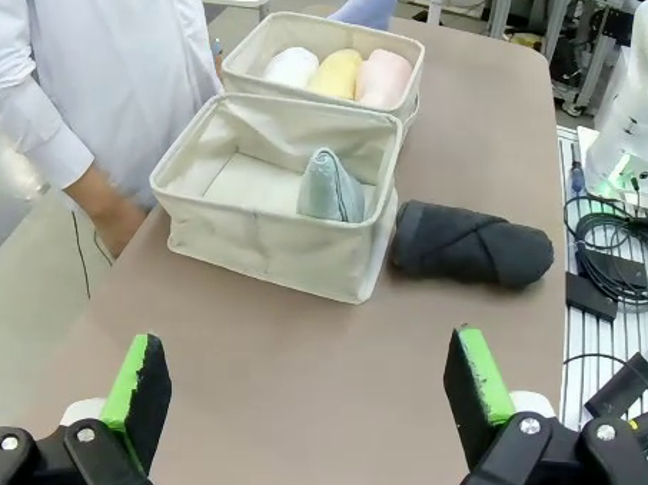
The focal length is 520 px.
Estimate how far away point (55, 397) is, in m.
0.530
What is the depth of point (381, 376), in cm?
56.2
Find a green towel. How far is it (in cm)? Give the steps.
Location: (329, 190)
Edges: (329, 220), (336, 156)
Size in the image = √((336 − 329)² + (220 − 156)²) = 64 px
Actual size ≈ 7.2 cm
Depth = focal length × actual size ÷ size in the image = 520 × 7.2 ÷ 64 = 58.5 cm
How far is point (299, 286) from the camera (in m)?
0.638
